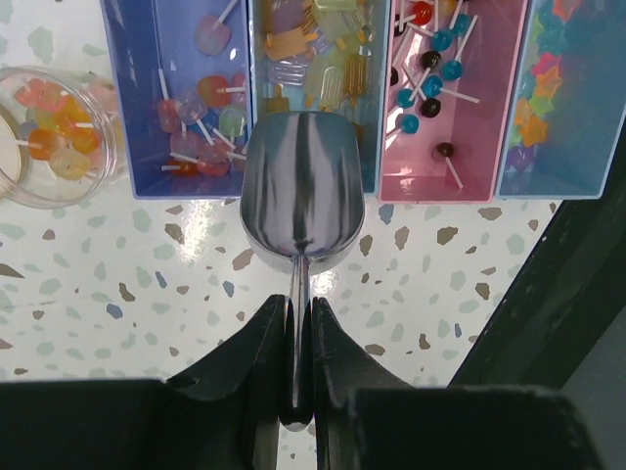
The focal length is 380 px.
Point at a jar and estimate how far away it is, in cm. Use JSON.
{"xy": [64, 108], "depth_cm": 24.4}
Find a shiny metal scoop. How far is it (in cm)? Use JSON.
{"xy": [303, 208], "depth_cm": 14.9}
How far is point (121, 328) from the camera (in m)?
0.340
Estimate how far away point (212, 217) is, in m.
0.309
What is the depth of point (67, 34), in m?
0.256
